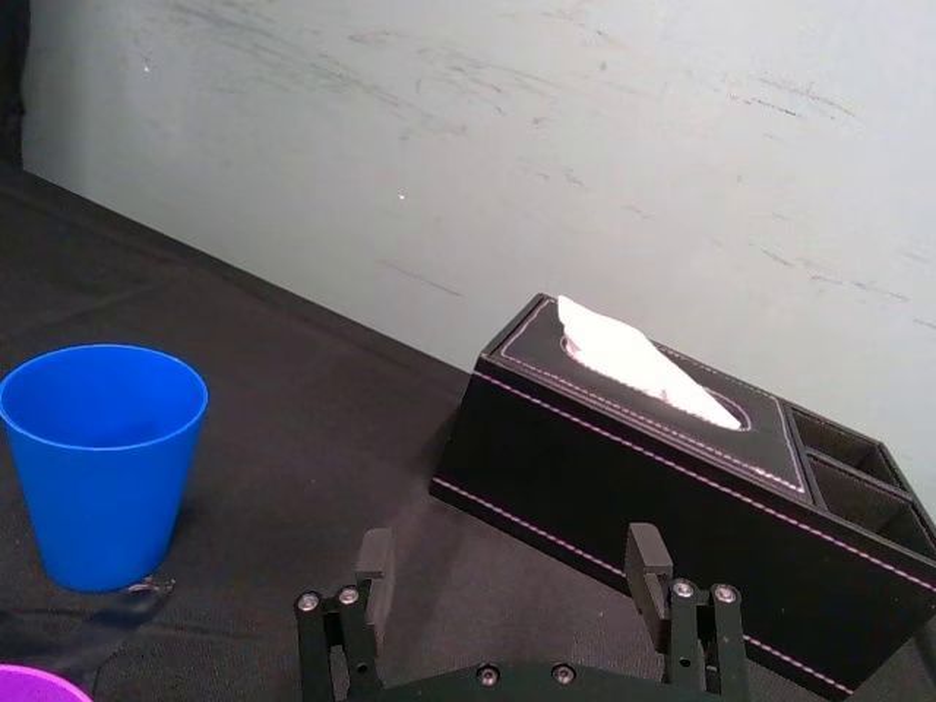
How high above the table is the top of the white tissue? 11.3 centimeters
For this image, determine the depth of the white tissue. 31.8 centimeters
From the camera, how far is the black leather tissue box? 26.1 centimeters
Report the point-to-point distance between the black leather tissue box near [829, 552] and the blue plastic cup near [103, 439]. 32.3 centimeters
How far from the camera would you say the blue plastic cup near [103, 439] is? 23.7 centimeters
